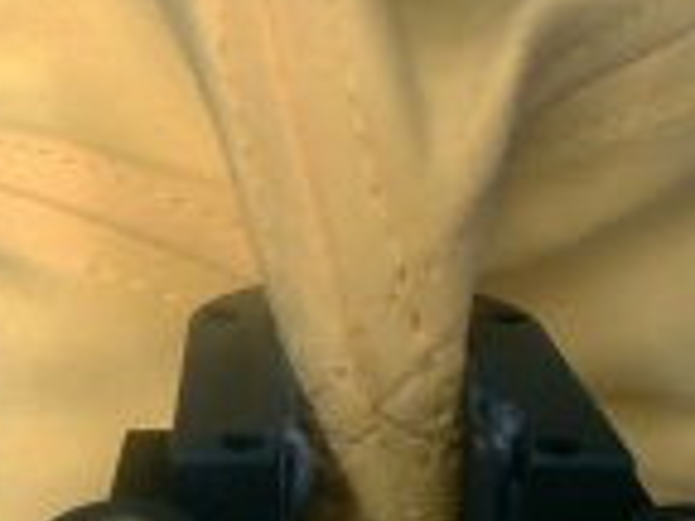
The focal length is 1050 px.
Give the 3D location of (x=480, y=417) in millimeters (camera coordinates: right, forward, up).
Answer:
(11, 87, -13)

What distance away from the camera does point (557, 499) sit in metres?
0.078

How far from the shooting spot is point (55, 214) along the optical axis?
113mm

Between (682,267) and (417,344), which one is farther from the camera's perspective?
(682,267)

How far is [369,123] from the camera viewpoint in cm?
9.1

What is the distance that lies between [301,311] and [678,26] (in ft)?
0.218

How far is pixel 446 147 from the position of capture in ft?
0.316

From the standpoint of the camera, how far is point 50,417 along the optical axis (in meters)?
0.113

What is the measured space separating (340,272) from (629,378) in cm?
7.7

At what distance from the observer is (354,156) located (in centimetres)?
9.1

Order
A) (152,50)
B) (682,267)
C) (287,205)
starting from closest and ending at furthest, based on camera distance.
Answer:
1. (287,205)
2. (152,50)
3. (682,267)

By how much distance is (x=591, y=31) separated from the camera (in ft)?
0.393

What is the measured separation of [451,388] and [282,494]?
0.079 feet

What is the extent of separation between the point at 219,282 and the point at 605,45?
51 millimetres

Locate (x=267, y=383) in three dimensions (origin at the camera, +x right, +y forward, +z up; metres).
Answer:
(-0.007, 0.086, -0.010)

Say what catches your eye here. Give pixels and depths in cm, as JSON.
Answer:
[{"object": "yellow hat", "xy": [291, 238], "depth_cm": 9.1}]

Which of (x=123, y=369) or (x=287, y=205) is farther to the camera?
(x=123, y=369)

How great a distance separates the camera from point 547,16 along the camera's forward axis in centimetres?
11.0
